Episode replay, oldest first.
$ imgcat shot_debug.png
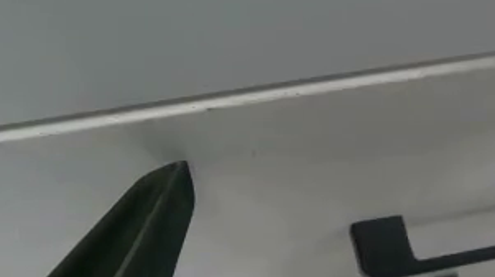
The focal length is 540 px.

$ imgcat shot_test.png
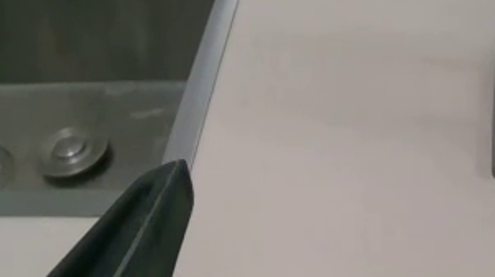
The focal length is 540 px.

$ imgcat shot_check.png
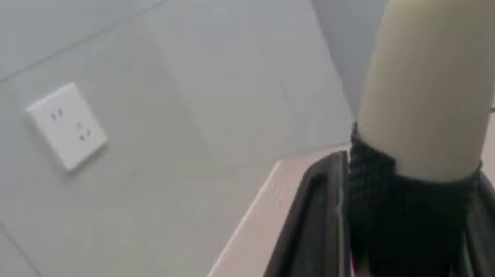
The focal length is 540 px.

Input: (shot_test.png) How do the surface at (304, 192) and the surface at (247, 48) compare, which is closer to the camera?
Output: Between the surface at (304, 192) and the surface at (247, 48), the one that comes first in depth is the surface at (304, 192).
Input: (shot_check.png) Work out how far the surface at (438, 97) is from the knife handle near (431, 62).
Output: The distance from the surface at (438, 97) to the knife handle near (431, 62) is 0.5 cm.
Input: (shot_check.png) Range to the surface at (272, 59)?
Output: As far as I can tell, the surface at (272, 59) is 130.5 cm from the camera.
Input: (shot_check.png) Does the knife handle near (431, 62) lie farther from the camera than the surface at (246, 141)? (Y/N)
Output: N
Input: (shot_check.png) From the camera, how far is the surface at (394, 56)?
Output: The camera sees the surface at (394, 56) at a depth of 7.9 cm.
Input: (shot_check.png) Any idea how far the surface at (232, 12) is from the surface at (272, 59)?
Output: In the real scene, the surface at (232, 12) and the surface at (272, 59) are separated by 16.9 cm, point to point.
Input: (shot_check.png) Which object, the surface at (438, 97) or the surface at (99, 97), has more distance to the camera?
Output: Between the surface at (438, 97) and the surface at (99, 97), the more distant from the lens is the surface at (99, 97).
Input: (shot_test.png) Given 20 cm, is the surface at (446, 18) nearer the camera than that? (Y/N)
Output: N
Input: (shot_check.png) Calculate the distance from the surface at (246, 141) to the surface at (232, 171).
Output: The segment joining the surface at (246, 141) and the surface at (232, 171) has a length of 8.8 cm.
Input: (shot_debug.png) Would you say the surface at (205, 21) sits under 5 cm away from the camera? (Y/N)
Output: N
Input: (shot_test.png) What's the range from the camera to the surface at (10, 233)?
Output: The distance from the camera to the surface at (10, 233) comes out to 38.1 cm.
